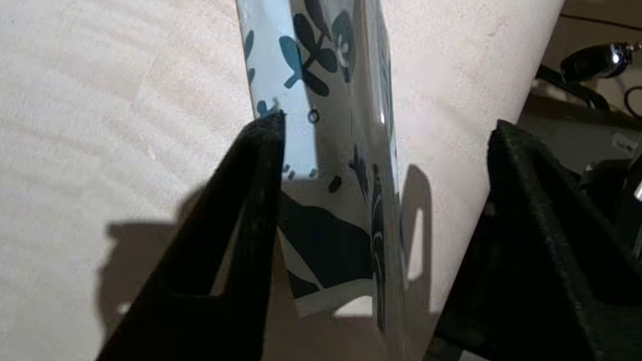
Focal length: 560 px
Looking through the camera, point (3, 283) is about 6.7 inches away.
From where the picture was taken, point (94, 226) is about 6.8 inches away.
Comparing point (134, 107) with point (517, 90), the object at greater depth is point (517, 90).
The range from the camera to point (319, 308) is 7.1 inches.
